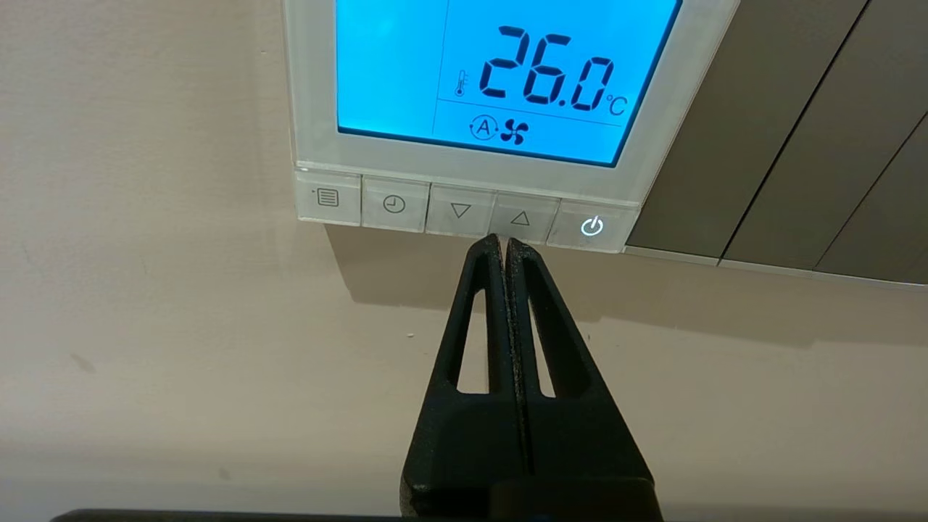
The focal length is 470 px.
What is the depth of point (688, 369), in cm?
18.7
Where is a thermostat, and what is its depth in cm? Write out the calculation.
Location: (491, 109)
Edges: (292, 126), (678, 126)
Apparent span = 678 - 292 = 386 px
Real span ≈ 8.6 cm
Depth = focal length × real span / apparent span = 470 × 8.6 / 386 = 10.5 cm
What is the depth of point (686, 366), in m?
0.186
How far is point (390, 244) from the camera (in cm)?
14.5
